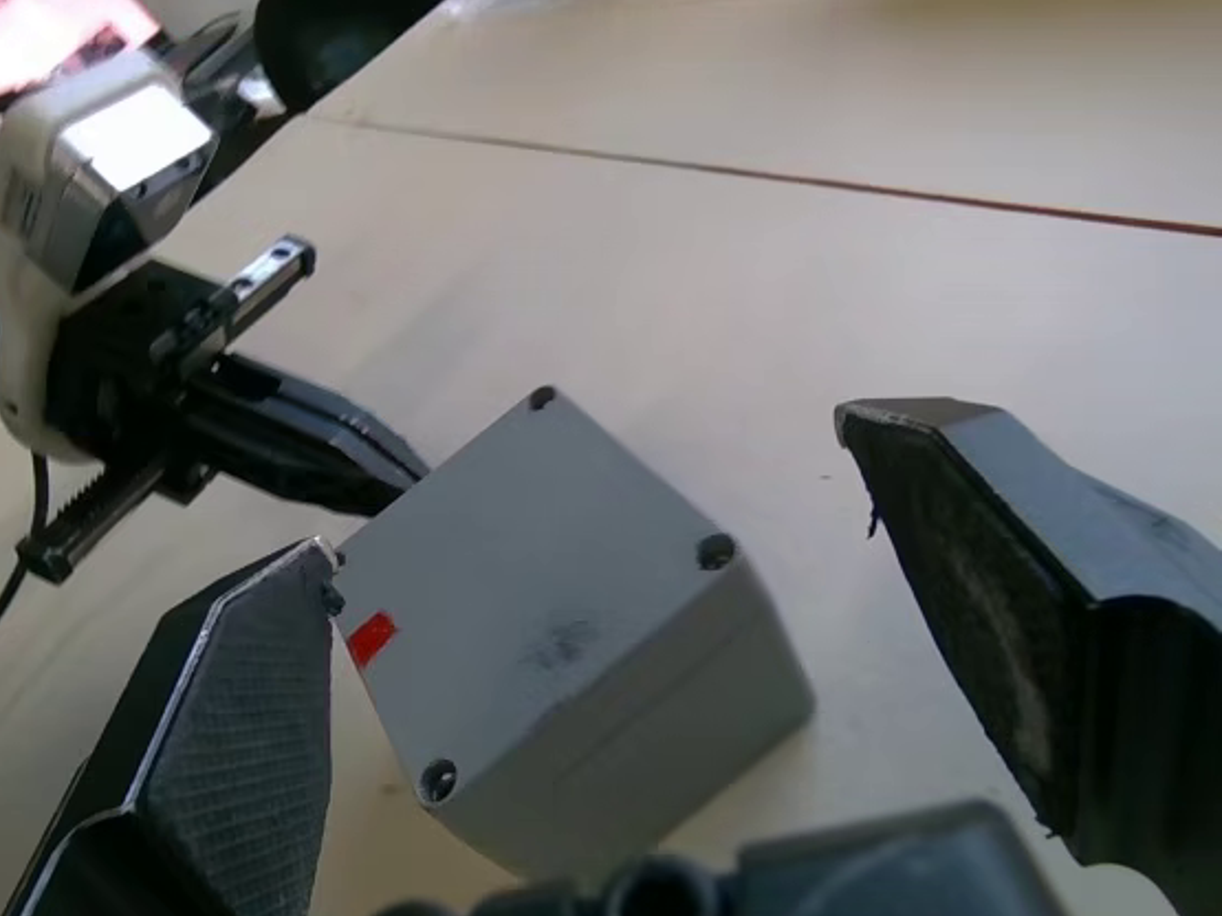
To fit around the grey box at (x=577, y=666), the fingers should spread 0.07 m.
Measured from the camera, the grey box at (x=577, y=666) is 0.15 m away.
